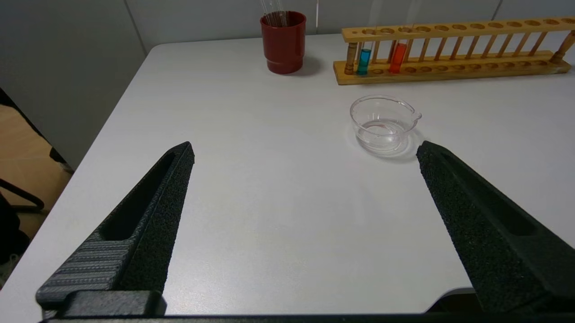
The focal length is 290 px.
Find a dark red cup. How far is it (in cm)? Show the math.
Pixel: (284, 38)
Edges: (264, 45), (304, 40)
Apparent span = √((304 - 264)² + (45 - 40)²) = 40 px
True span ≈ 7.3 cm
Distance = focal length · true span / apparent span = 290 · 7.3 / 40 = 52.9 cm
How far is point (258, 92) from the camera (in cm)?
49.8
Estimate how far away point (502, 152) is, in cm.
37.8
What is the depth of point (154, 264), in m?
0.084
